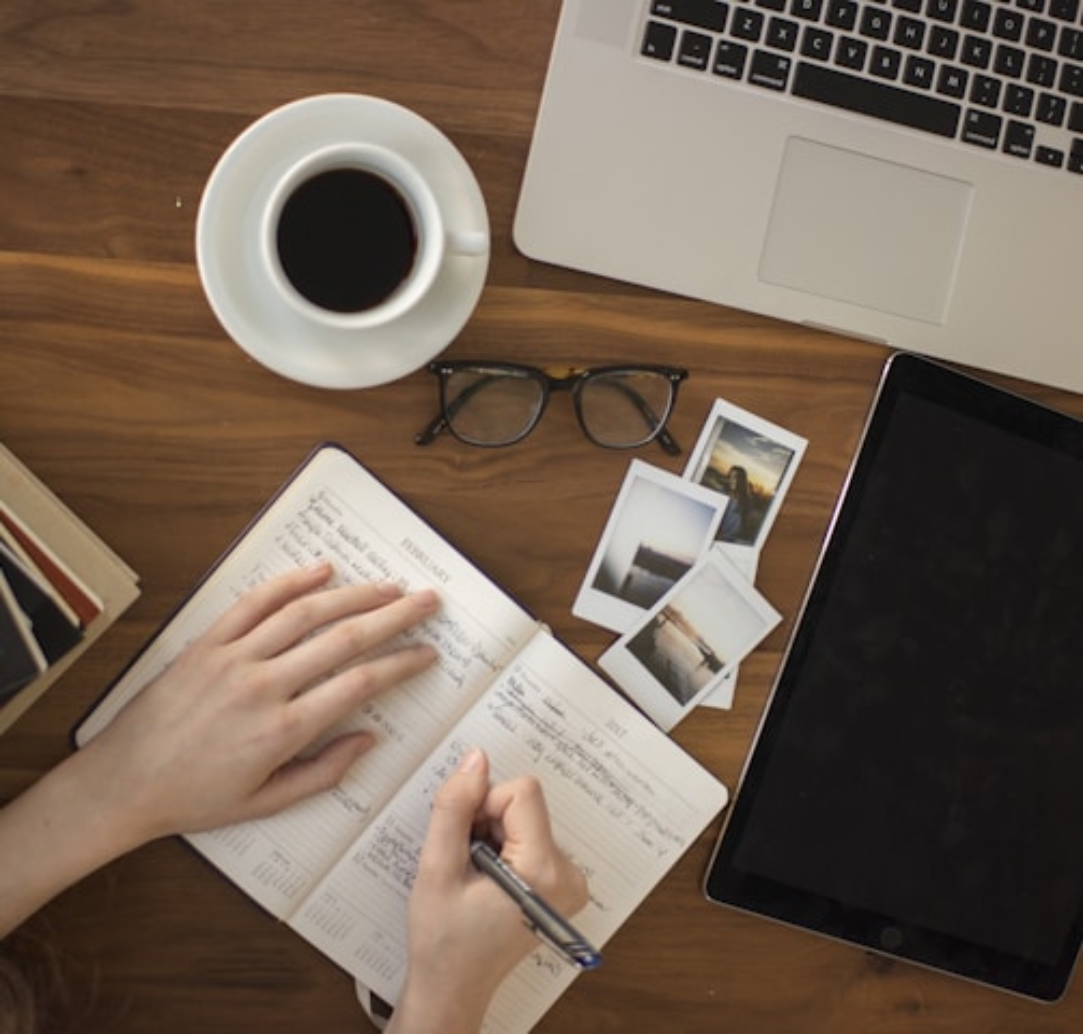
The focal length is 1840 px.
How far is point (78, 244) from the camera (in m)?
0.96
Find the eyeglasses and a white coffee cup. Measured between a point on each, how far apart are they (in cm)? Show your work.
Eyeglasses: pixel (528, 397), depth ≈ 99.7 cm
White coffee cup: pixel (356, 235), depth ≈ 91.5 cm
Difference in the image plane ≈ 11.3 cm
Depth difference = 99.7 - 91.5 = 8.2 cm
Straight-line distance = √(difference in the image plane² + depth difference²) = √(11.3² + 8.2²) = 14.0 cm
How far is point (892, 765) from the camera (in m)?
1.02
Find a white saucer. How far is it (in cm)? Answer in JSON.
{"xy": [255, 285], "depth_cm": 90.2}
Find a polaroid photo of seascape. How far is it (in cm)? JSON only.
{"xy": [690, 640], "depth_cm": 101.5}
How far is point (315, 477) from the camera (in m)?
0.98
